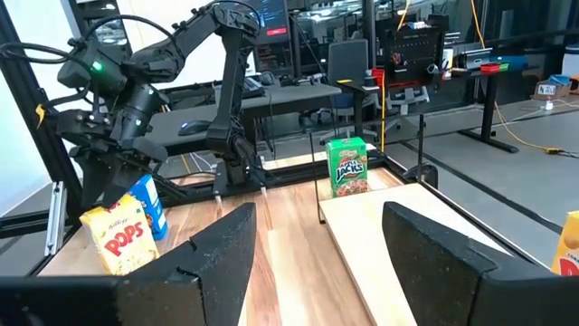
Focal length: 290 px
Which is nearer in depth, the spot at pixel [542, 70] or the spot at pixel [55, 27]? The spot at pixel [55, 27].
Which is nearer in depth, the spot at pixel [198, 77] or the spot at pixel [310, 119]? The spot at pixel [198, 77].
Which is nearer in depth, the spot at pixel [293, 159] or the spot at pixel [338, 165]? The spot at pixel [338, 165].
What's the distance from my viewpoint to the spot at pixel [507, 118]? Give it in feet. Around 12.9 ft.
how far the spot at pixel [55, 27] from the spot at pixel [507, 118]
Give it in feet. Around 17.5 ft.
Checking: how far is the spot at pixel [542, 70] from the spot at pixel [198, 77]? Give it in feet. Around 17.6 ft.
